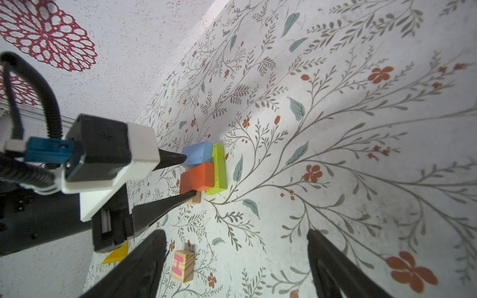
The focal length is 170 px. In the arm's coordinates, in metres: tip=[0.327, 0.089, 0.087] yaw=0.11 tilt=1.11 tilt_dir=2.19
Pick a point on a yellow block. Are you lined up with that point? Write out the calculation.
Yellow block: pixel (114, 257)
Going straight down, the gripper lands at: (296, 235)
Offset right in the image ≈ -0.427 m
Offset up in the image ≈ -0.049 m
Image right, in the arm's axes = (cos(yaw), sin(yaw)) = (cos(0.11), sin(0.11)) = (0.994, 0.110)
Image up, in the arm's axes = (-sin(yaw), cos(yaw)) = (-0.110, 0.994)
Move = offset right × image right + offset up × image up = -0.427 × (0.994, 0.110) + (-0.049) × (-0.110, 0.994) = (-0.419, -0.096) m
Target = tip + move = (0.327, 0.089) + (-0.419, -0.096) = (-0.092, -0.007) m
Distance to move = √((-0.419)² + (-0.096)²) = 0.430 m
Lined up (within 0.02 m)? 0.430 ≥ 0.02, so no
